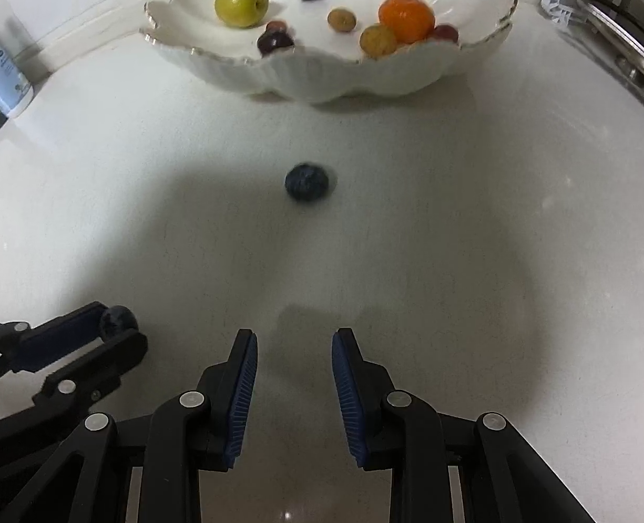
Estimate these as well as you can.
Prompt: Give me the direct distance from the spot at pixel (445, 382) to the spot at pixel (319, 348). (Unit: cm) Leave out the unit.
Response: 6.0

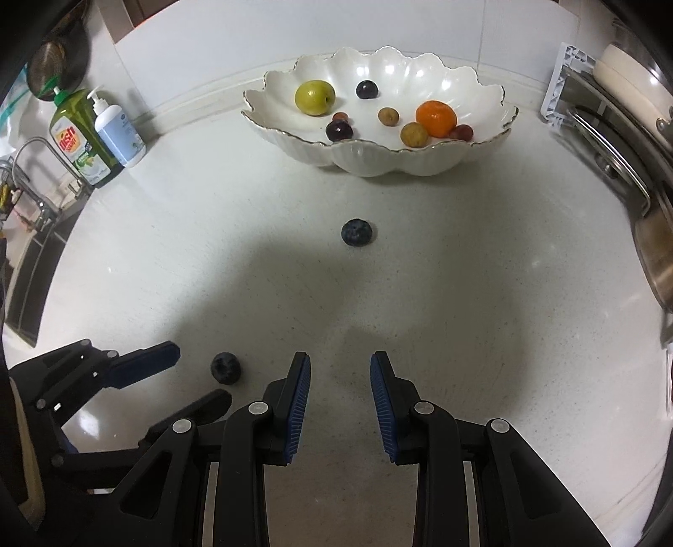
Prompt: Give me the direct distance from the spot at pixel (213, 213) to the spot at pixel (312, 99). (Unit: cm) Leave out the unit.
Response: 17.1

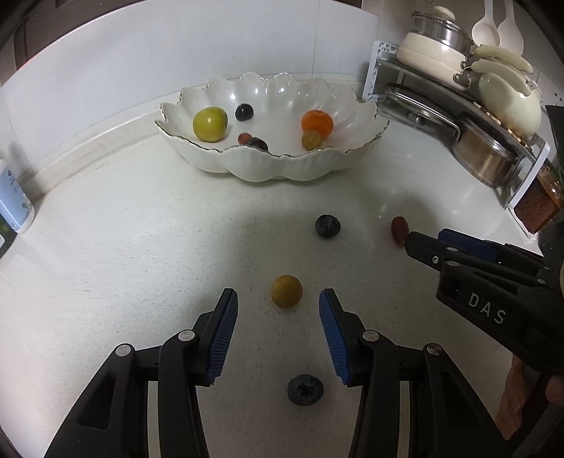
Prompt: Give me the direct distance from the spot at pixel (394, 323) to the spot at pixel (244, 335). (Unit: cm) Leave out the unit.
Response: 11.6

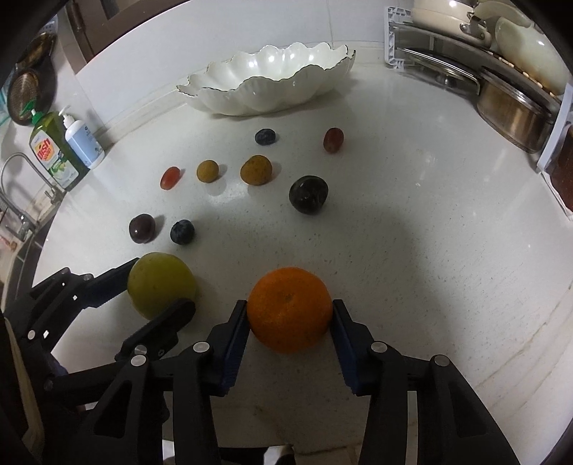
Prompt: Give me the direct distance from the spot at pixel (354, 303) to the spot at pixel (115, 197). (Unit: cm) Leave out the unit.
Response: 33.0

